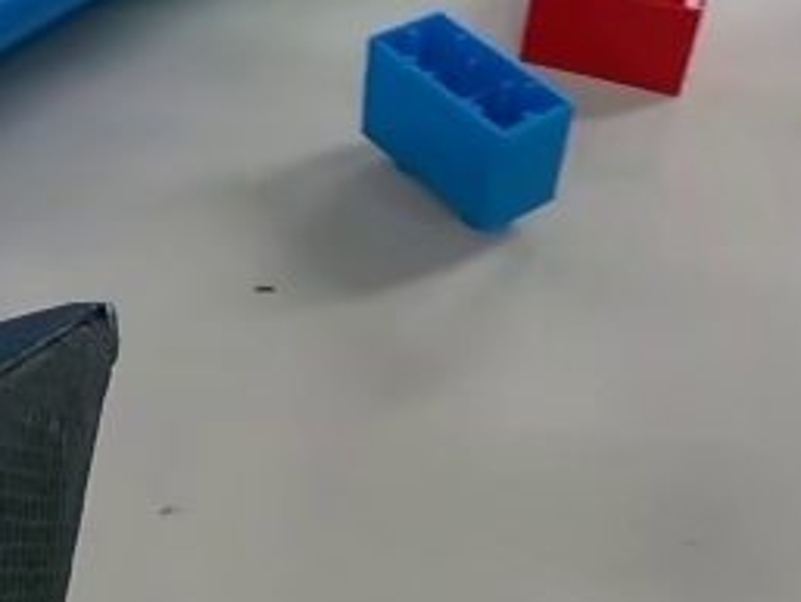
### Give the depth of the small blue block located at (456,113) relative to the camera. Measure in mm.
about 182 millimeters

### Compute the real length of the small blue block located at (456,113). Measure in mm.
about 36 millimeters

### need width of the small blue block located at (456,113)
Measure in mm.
about 23 millimeters

